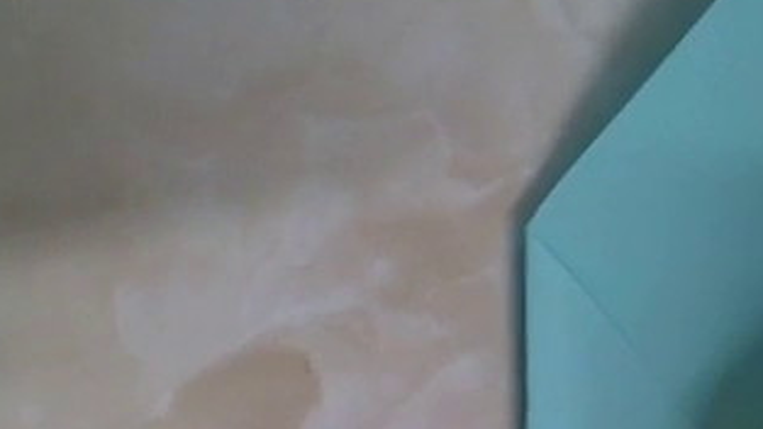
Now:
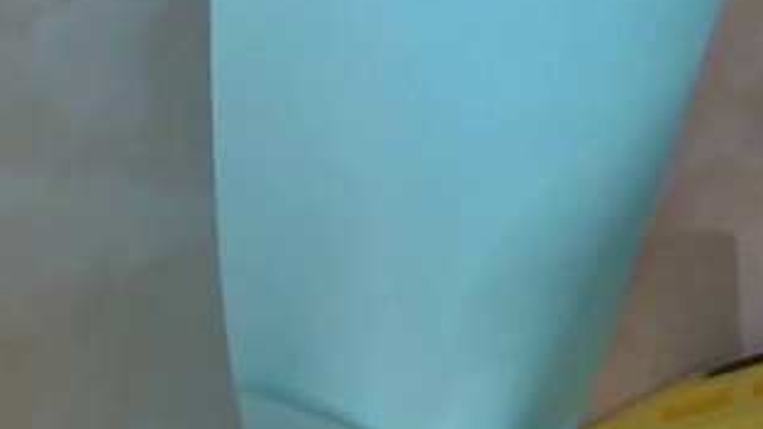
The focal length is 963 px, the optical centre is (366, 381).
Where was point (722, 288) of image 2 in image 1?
out of view
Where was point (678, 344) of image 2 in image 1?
out of view
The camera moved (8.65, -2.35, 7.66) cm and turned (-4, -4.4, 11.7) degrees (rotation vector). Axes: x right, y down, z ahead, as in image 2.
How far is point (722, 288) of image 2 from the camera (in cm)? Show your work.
Match in image 1: out of view, so can't triangulate
Depth ≈ 16.4 cm
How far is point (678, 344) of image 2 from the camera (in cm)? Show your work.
Match in image 1: out of view, so can't triangulate
Depth ≈ 16.0 cm
